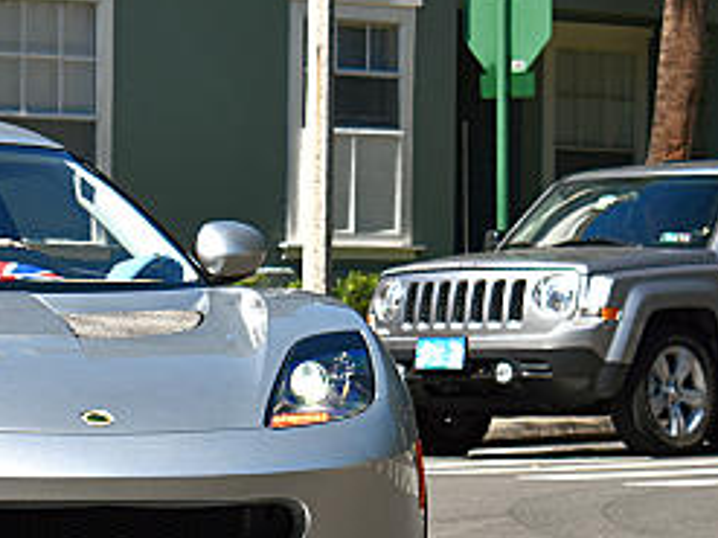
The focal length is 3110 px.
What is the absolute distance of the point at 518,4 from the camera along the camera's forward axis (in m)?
22.2

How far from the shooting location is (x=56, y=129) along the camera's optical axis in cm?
2614

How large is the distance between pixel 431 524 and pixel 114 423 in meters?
5.87

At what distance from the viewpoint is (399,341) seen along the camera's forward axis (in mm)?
19068

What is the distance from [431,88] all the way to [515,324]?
10.6 m

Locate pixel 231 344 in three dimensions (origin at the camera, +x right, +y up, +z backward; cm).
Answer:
(-35, -21, -849)

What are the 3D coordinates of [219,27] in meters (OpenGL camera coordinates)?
(-1.22, 2.11, -27.24)

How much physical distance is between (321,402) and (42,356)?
0.78 metres

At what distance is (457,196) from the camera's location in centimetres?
3051

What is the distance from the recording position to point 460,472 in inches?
685

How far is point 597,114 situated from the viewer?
3246cm

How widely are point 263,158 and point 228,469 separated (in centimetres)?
1966

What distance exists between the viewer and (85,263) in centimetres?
932

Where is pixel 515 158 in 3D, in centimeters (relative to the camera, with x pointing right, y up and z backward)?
(157, 110, -3132)

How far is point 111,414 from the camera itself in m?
7.96

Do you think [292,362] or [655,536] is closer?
[292,362]

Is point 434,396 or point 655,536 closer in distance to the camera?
point 655,536

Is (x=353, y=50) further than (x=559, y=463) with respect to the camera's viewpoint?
Yes

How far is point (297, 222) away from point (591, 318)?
9774 mm

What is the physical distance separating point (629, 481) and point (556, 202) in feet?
12.5

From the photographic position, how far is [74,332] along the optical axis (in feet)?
27.5

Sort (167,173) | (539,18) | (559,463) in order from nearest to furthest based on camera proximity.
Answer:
1. (559,463)
2. (539,18)
3. (167,173)

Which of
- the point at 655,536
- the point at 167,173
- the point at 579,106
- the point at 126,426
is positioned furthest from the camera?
the point at 579,106
